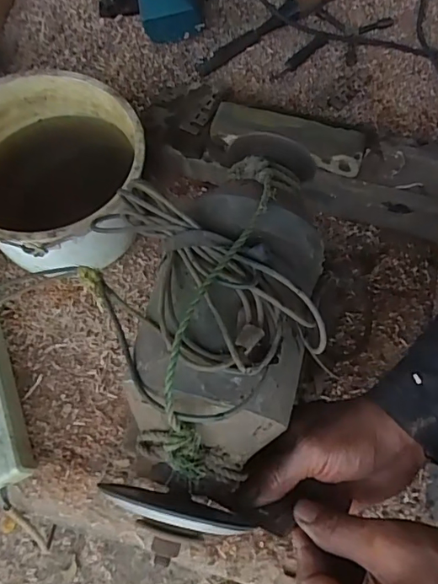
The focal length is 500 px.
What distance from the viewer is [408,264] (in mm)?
603

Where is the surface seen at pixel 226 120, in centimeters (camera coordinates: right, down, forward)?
(0.9, -21.0, 59.7)

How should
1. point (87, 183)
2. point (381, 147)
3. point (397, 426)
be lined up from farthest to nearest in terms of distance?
1. point (87, 183)
2. point (381, 147)
3. point (397, 426)

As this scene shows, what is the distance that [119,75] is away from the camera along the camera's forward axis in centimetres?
74.3

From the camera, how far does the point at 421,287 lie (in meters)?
0.60

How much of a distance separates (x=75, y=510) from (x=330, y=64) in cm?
67.1

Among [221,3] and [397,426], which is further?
[221,3]

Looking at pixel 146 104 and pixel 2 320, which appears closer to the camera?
pixel 2 320

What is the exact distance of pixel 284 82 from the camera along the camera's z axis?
0.71 meters

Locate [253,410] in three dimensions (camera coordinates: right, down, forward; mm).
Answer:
(23, 78, 341)

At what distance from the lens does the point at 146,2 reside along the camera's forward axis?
69.9 cm

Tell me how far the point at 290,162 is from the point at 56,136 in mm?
373

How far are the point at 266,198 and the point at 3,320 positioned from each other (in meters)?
0.40

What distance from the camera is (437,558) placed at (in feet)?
0.96

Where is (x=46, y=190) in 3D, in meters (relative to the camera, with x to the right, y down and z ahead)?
(-0.258, -0.154, 0.758)

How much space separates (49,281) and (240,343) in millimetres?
386

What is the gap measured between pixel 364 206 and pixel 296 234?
0.810ft

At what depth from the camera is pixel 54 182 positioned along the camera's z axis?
0.75m

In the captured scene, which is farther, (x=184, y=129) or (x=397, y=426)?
(x=184, y=129)

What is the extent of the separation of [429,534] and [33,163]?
0.65 metres

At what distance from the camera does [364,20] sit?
748 millimetres

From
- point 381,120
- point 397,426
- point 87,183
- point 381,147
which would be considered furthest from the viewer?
point 87,183

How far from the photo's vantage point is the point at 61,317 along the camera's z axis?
0.62m
